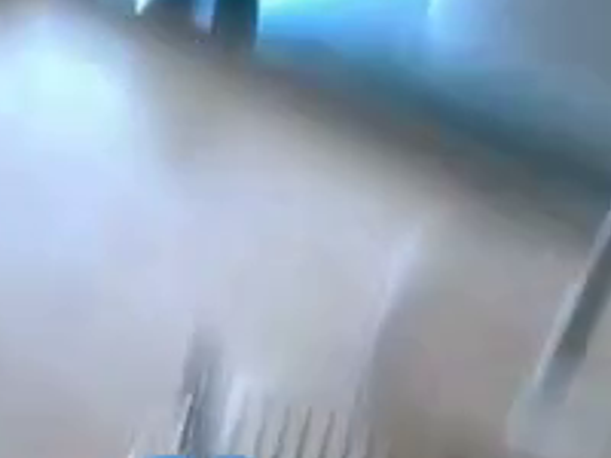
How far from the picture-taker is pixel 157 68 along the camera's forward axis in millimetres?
562

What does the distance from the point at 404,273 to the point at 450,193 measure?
106 millimetres

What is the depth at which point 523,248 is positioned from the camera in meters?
0.425

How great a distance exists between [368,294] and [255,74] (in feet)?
0.577

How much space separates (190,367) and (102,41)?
0.252 meters

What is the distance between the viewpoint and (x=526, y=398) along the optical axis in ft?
1.196

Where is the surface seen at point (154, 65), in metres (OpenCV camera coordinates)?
(-0.086, -0.091, 0.562)

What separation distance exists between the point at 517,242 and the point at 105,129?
0.213 m

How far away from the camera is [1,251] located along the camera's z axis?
436 millimetres

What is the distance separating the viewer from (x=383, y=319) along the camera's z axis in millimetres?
386

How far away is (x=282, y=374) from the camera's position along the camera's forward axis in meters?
0.404

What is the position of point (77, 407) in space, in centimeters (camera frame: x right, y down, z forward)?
(-8.9, 6.9, 37.6)

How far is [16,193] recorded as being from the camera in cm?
46.7

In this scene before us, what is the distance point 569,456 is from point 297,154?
0.222m

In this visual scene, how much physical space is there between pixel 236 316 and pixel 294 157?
0.117 meters

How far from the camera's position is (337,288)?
1.460ft

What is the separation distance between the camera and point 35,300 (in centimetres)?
41.5

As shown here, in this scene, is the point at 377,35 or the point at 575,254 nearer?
the point at 575,254

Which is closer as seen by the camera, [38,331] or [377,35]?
[38,331]

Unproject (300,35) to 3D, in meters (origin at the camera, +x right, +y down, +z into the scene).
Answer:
(-0.006, -0.108, 0.582)
